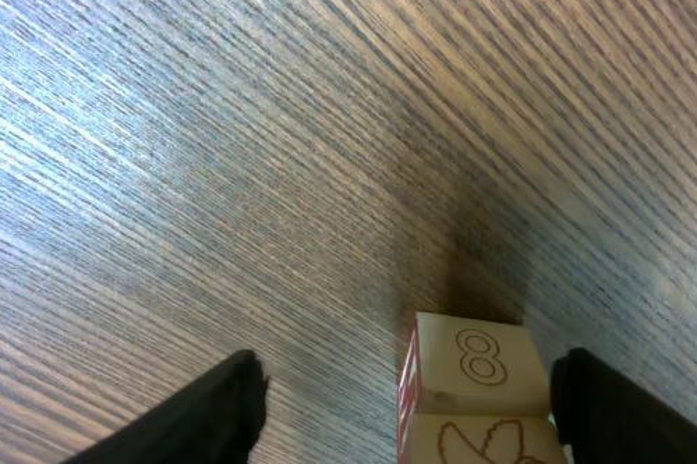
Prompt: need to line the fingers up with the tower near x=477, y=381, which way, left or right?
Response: right

